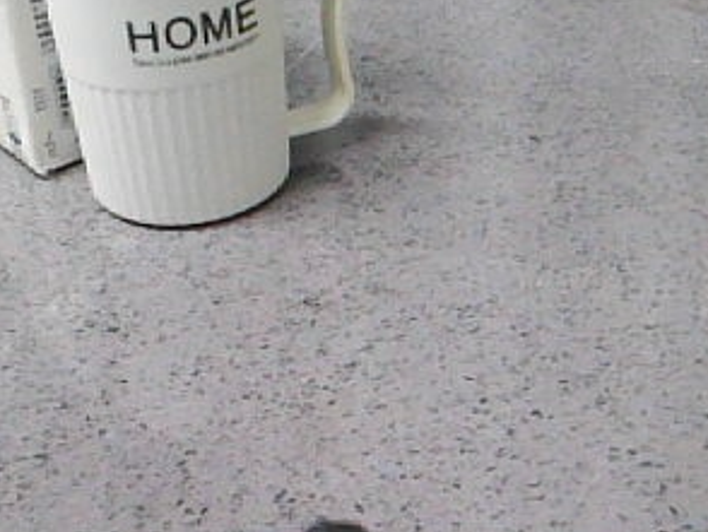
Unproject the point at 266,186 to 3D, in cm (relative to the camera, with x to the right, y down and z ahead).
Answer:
(-3.2, -2.9, 42.8)

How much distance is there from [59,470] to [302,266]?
0.381 feet

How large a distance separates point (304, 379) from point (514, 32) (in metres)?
0.261

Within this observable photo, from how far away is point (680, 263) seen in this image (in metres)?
0.389

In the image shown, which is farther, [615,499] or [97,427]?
[97,427]

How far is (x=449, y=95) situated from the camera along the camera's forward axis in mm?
502

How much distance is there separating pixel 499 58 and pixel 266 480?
0.275 metres

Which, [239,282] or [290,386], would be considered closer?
[290,386]

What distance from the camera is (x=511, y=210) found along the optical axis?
1.386 ft

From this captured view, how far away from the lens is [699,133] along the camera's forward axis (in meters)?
0.462

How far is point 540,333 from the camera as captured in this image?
36.2 cm

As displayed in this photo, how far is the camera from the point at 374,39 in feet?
1.819

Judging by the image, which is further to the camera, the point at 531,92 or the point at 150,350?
the point at 531,92

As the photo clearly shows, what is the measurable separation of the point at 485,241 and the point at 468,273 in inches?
0.76

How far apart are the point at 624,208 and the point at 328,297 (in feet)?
0.371

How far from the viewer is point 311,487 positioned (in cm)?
31.1

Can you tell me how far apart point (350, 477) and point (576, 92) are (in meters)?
0.242

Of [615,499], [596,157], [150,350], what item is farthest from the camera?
[596,157]

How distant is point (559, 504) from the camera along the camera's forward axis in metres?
0.302

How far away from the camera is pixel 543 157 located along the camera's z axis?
0.453 m

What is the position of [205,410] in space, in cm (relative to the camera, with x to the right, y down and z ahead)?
(-4.3, 4.2, 33.9)

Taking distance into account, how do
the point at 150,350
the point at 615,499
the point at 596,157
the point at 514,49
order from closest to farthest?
the point at 615,499 < the point at 150,350 < the point at 596,157 < the point at 514,49

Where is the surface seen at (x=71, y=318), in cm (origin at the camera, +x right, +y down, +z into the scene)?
(-9.2, 1.7, 37.9)
